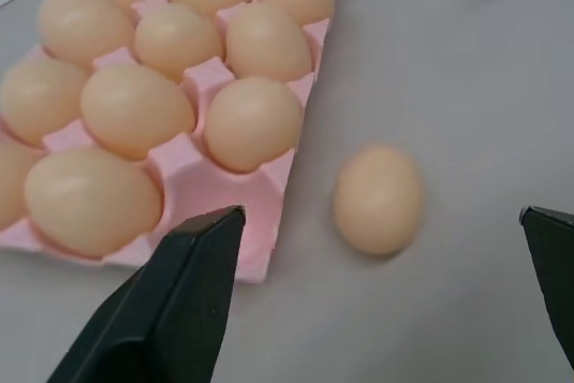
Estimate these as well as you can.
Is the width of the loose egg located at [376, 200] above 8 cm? No.
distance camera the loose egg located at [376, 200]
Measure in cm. 15.7
